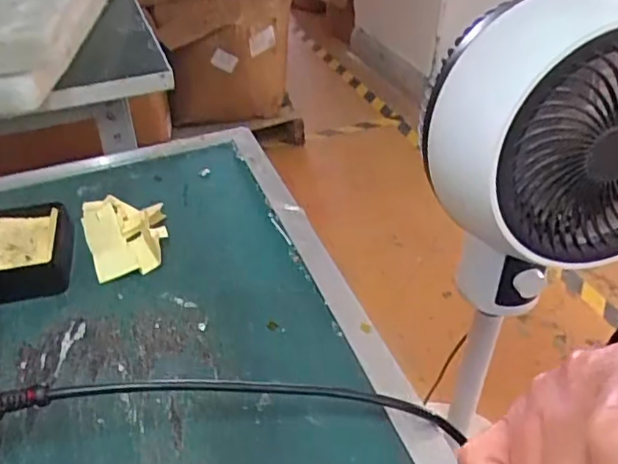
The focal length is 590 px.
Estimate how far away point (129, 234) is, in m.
0.40
